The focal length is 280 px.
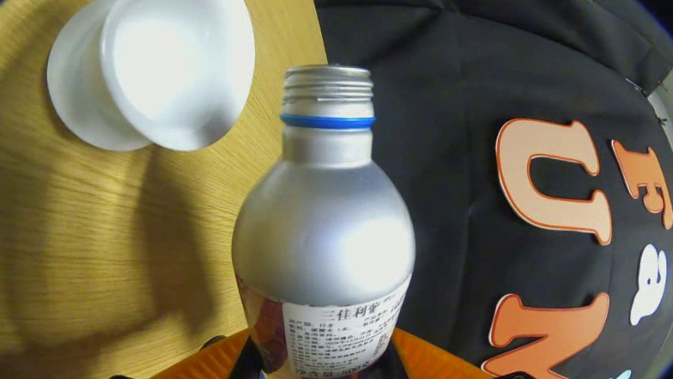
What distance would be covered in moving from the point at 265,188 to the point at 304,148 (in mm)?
18

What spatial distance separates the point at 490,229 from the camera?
429 millimetres

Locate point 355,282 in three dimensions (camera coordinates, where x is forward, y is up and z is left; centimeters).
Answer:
(7.2, -2.9, -0.6)

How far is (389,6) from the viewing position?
2.081ft

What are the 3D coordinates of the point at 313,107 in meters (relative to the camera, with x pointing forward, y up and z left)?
(0.073, 0.026, 0.006)

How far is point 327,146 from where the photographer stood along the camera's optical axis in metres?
0.08

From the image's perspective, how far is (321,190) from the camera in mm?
76

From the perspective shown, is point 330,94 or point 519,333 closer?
point 330,94

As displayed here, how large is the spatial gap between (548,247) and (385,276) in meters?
0.50

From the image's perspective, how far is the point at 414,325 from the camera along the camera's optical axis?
1.391 ft

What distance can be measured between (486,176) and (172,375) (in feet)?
1.69

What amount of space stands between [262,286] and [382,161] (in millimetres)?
476

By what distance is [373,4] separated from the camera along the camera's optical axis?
0.64m

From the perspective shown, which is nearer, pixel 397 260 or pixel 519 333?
pixel 397 260

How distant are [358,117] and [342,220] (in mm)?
34

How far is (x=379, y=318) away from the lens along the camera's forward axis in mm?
82

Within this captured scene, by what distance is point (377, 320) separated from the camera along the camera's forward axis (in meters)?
0.08

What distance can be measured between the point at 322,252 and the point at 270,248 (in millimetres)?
15

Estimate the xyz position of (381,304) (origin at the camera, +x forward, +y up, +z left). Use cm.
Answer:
(7.9, -4.1, -1.5)

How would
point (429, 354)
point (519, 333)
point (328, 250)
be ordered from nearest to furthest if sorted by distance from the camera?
point (328, 250) < point (429, 354) < point (519, 333)

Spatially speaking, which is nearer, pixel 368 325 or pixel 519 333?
pixel 368 325

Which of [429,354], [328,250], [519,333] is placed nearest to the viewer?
[328,250]

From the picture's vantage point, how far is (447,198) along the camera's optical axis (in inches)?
18.17
